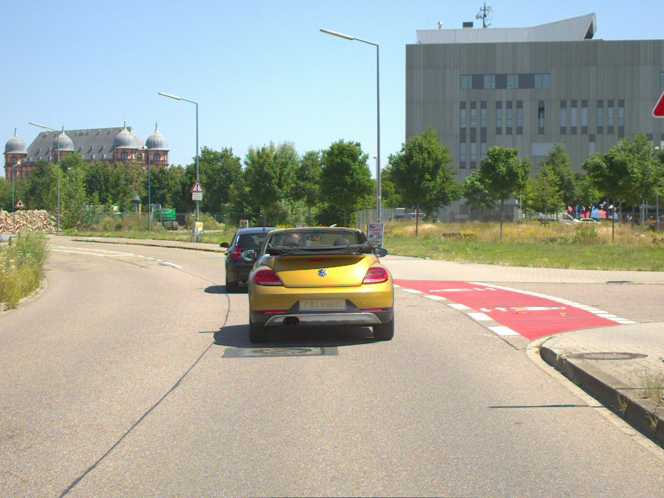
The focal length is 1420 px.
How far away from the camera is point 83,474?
8.31 m

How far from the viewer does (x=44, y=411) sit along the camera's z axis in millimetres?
11209

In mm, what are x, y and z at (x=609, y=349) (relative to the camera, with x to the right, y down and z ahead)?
(2859, 1030, 14628)

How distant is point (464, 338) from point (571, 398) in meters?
5.53

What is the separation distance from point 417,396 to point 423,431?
1.99 m

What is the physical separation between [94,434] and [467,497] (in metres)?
3.28

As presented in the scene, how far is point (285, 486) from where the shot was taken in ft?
26.2

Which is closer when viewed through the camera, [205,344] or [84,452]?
[84,452]

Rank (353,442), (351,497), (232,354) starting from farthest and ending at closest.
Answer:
(232,354)
(353,442)
(351,497)

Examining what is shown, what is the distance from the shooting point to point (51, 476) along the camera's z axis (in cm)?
829

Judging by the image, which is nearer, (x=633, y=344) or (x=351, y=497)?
(x=351, y=497)

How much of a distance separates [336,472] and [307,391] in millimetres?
3872

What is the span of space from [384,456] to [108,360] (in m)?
6.97

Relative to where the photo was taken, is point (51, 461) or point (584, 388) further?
point (584, 388)

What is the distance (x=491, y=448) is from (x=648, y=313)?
42.8 feet

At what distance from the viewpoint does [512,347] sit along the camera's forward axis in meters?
16.0

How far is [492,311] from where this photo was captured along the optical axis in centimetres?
2231

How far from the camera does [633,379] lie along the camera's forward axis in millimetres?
11905

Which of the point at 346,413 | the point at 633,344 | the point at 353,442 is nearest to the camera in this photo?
the point at 353,442

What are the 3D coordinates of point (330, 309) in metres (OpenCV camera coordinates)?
(-0.01, 0.69, 16.20)

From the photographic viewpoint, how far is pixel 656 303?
23758mm

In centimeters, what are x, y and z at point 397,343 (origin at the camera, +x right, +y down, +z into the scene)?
(77, 111, 1689)

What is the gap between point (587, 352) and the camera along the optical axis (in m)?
14.3
